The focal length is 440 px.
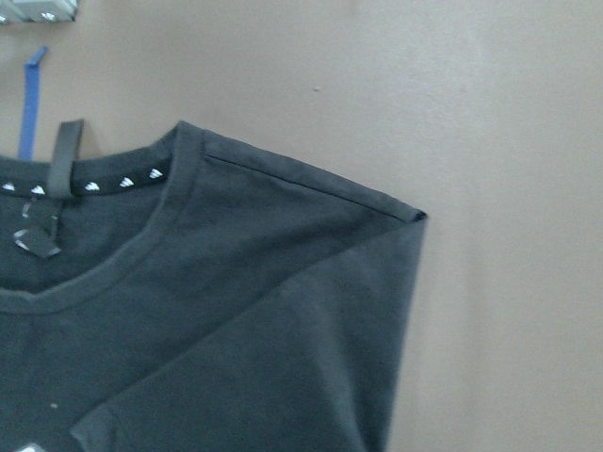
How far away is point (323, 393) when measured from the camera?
0.794 ft

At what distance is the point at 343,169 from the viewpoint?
0.262 metres

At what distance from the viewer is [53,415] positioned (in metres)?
0.254

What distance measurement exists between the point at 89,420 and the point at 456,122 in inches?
10.94

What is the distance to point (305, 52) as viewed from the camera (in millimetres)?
272

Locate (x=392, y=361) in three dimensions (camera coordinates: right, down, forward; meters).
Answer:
(0.049, 0.075, 0.240)

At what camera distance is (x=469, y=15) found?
268mm

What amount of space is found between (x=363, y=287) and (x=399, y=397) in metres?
0.064

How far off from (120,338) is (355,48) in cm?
22.6

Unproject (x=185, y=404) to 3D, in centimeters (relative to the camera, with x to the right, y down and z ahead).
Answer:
(-6.7, 10.3, 24.8)

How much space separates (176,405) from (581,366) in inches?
8.90

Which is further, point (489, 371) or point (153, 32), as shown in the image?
point (153, 32)

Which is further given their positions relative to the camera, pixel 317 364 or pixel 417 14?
pixel 417 14

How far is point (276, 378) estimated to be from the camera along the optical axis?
245 millimetres

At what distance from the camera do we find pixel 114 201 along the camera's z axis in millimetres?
266

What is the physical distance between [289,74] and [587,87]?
17.8cm

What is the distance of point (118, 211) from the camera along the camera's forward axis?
0.869 feet

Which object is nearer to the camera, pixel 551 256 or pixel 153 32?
pixel 551 256

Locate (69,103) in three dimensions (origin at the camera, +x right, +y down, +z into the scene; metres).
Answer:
(-0.151, -0.078, 0.281)

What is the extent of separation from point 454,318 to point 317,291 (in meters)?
0.079

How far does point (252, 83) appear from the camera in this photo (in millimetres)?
272
